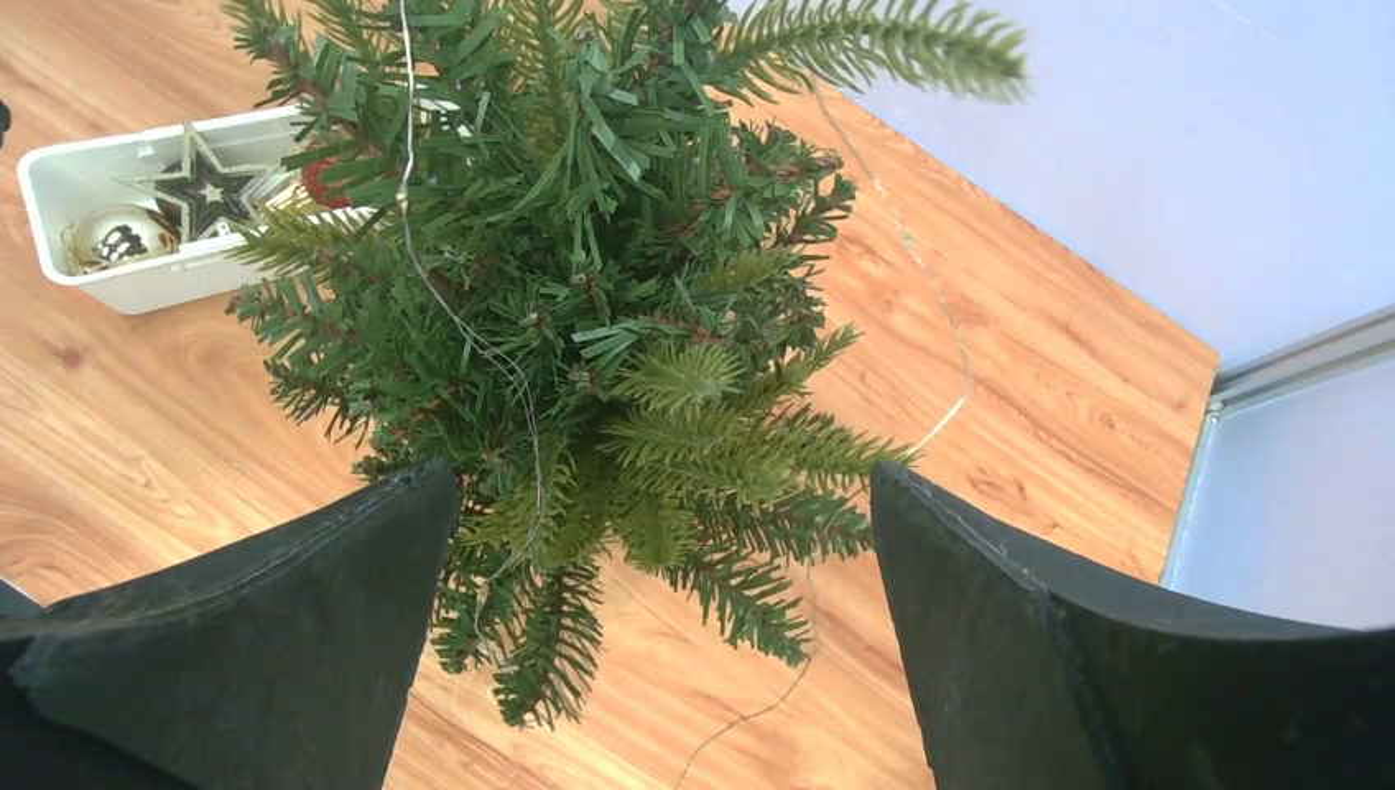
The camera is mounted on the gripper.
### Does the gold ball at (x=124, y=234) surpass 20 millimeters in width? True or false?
true

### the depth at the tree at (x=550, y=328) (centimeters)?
15.0 centimeters

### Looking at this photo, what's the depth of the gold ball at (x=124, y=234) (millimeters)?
439 millimeters

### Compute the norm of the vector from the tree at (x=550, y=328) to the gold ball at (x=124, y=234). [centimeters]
44.4 centimeters

